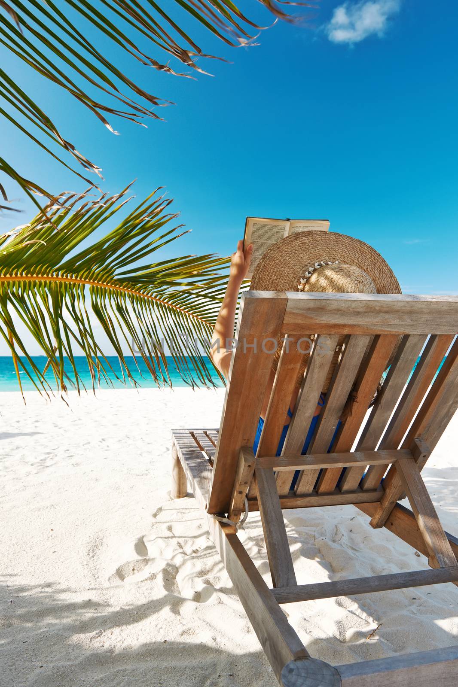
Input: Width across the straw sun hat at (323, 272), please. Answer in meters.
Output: 0.37 meters, roughly.
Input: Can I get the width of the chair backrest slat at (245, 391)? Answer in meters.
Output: Around 0.08 meters, I'd say.
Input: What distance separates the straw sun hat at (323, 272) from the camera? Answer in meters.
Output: Maybe 1.21 meters.
